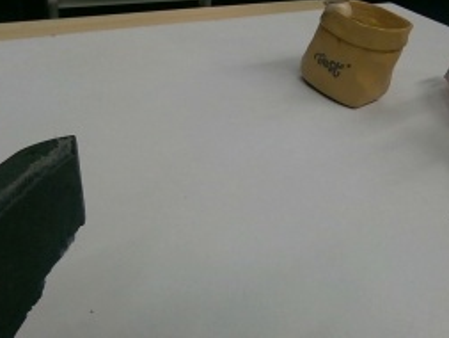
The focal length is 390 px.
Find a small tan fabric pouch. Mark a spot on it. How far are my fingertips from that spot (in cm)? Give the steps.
Where the fingertips would meet: at (268, 150), depth: about 11.4 cm
Small tan fabric pouch: at (352, 52), depth: about 32.8 cm
Ahead = object depth - fingertip depth = 32.8 - 11.4 = 21.4 cm
Right of the fingertips: about 9.0 cm
Down from the fingertips: about -6.9 cm
Straight-line distance = sqrt(ahead^2 + right^2 + down^2) = sqrt(21.4^2 + 9.0^2 + (-6.9)^2) = 24.2 cm
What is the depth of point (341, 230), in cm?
22.9
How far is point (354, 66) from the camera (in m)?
0.333
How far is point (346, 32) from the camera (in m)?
0.326
